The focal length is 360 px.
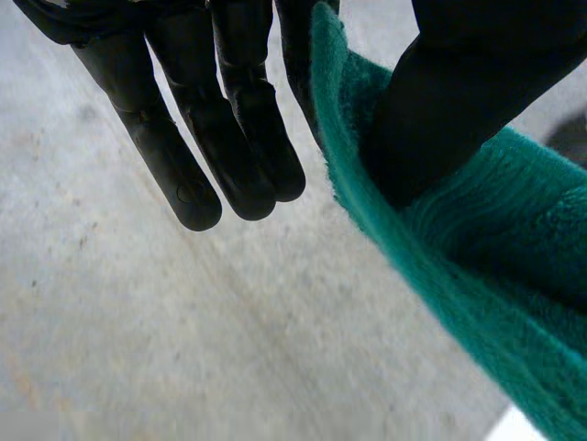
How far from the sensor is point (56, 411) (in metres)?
0.57

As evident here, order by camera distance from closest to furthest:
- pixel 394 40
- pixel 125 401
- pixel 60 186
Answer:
1. pixel 125 401
2. pixel 60 186
3. pixel 394 40

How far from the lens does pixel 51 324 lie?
62.1cm

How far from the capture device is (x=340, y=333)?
0.73 metres

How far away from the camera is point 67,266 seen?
26.12 inches

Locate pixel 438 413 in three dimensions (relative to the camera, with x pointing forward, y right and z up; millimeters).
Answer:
(705, 285, -376)

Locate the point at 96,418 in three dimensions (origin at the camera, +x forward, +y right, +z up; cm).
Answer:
(58.2, -32.2, -31.8)

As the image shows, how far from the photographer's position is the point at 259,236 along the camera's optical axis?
77.6 cm

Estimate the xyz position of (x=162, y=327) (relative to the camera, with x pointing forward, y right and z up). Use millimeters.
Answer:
(660, -242, -191)

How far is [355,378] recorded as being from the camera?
2.293 feet

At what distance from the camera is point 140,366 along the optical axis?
62.6 centimetres

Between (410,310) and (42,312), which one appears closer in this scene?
(42,312)

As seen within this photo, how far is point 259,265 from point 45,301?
39.0 centimetres

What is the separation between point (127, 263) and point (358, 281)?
473mm

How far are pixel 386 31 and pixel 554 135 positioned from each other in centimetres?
63.4

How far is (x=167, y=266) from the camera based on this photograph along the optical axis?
70.6 cm

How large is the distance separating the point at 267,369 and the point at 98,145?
1.933ft

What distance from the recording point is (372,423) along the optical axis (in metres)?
0.67

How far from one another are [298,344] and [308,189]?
1.153 feet

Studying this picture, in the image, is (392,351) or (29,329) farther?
(392,351)

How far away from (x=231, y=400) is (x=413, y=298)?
0.43m

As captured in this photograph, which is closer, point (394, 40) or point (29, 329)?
point (29, 329)

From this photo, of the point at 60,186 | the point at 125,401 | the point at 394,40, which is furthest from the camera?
the point at 394,40
